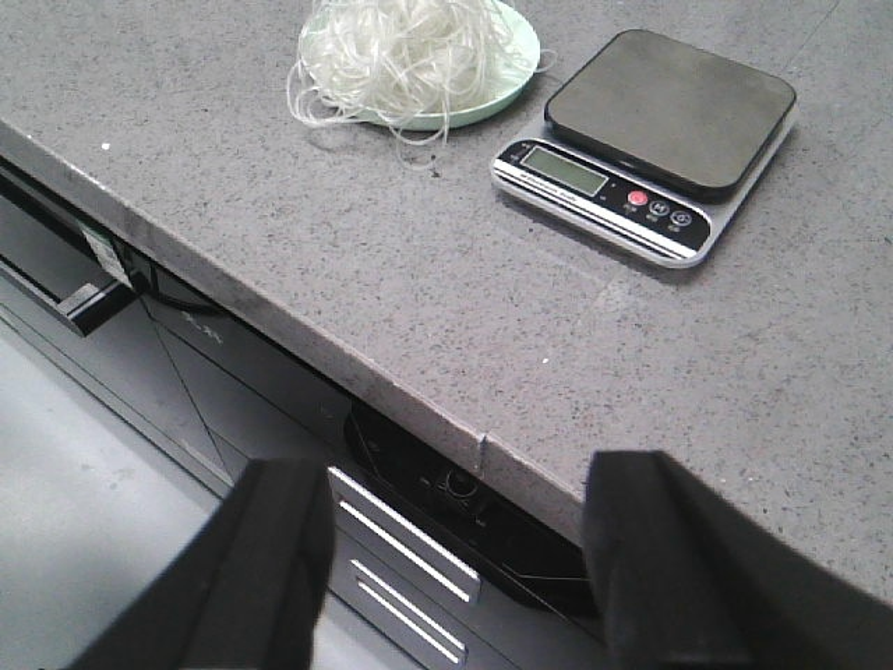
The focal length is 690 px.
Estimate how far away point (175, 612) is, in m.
0.076
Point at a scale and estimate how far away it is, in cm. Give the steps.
Pixel: (656, 140)
Endpoints: (559, 91), (749, 191)
Size in the image = √((749 - 559)² + (191 - 91)²) = 215 px
True size ≈ 14.1 cm
Distance from the camera = focal length · true size / size in the image = 690 · 14.1 / 215 = 45.3 cm
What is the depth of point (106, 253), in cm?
60.5
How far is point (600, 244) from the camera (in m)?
0.436
